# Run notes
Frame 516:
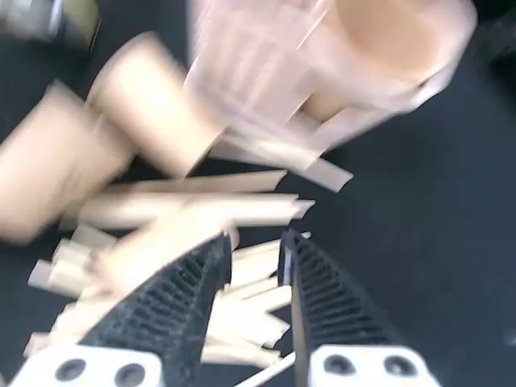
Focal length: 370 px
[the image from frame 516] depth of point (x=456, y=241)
37.3 centimetres
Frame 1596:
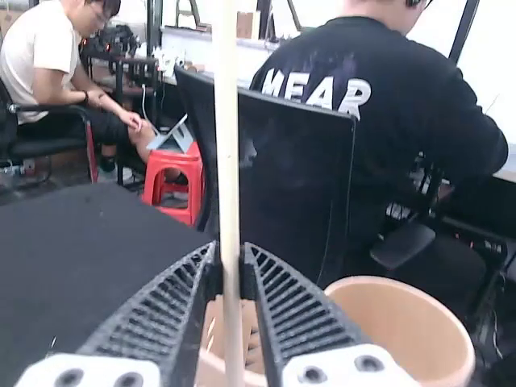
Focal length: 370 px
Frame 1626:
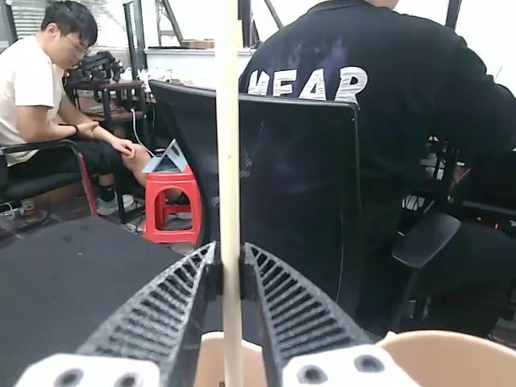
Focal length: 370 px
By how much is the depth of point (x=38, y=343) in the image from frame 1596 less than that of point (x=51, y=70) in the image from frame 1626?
123.5 centimetres
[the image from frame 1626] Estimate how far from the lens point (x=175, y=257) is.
52.1 centimetres
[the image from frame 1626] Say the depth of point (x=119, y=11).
249.2 centimetres
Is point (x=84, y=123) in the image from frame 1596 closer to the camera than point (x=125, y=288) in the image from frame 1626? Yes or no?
No
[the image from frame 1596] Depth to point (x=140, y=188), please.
219.7 centimetres
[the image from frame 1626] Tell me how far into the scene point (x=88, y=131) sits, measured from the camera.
186.5 centimetres
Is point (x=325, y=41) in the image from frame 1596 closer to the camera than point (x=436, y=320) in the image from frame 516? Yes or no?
No
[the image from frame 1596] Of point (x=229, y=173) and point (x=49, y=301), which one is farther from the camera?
Point (x=49, y=301)
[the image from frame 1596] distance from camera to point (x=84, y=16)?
167.3 centimetres
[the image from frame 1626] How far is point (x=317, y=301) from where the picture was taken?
9.9 centimetres
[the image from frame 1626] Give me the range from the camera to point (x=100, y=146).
187.3 centimetres
